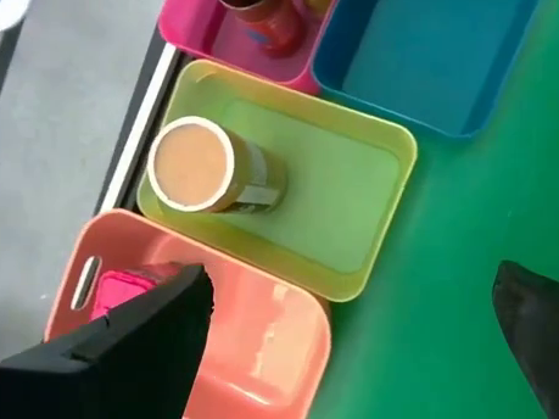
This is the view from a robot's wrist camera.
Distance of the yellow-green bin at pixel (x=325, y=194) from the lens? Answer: Close to 13.0 inches.
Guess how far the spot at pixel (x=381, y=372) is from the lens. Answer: I'd say 12.4 inches.
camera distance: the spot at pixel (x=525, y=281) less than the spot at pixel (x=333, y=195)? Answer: Yes.
